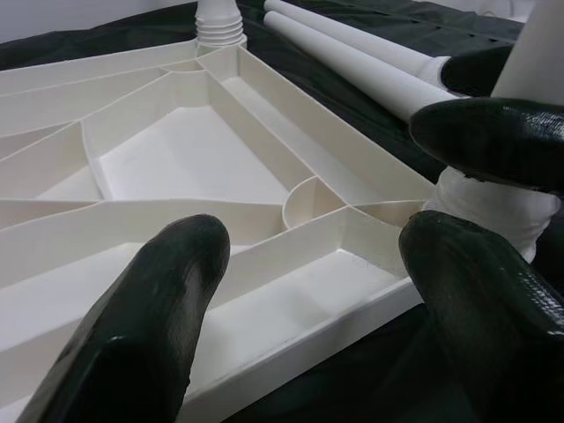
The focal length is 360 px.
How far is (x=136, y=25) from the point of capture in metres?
0.465

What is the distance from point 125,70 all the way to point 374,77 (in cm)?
22.6

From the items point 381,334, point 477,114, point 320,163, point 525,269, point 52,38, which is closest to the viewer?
point 525,269

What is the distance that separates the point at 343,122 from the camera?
0.258 meters

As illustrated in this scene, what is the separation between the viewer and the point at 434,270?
82mm

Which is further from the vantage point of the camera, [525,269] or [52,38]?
[52,38]

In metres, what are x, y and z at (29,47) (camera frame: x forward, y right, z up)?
(0.404, -0.293, 0.187)

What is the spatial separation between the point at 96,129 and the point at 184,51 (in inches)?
5.53

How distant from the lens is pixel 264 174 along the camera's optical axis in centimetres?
26.3

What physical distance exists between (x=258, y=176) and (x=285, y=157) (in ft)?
0.087

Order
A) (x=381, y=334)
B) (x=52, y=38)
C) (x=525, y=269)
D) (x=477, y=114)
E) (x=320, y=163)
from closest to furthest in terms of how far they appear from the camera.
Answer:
(x=525, y=269) → (x=477, y=114) → (x=381, y=334) → (x=320, y=163) → (x=52, y=38)

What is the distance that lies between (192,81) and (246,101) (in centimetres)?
5.2

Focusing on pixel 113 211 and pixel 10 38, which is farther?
pixel 10 38

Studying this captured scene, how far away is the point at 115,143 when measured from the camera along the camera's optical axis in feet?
0.920

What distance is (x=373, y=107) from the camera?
329mm

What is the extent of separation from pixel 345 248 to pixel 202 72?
0.223m

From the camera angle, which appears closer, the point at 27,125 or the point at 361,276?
the point at 361,276

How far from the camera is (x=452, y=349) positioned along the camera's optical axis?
0.246 ft

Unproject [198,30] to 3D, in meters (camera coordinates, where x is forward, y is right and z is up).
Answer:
(0.363, -0.089, 0.185)

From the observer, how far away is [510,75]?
0.132 metres

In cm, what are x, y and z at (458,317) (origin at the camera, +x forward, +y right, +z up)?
(7.2, 3.5, -2.2)

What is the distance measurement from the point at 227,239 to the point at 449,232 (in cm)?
5.9

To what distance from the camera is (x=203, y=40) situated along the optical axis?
36.2cm
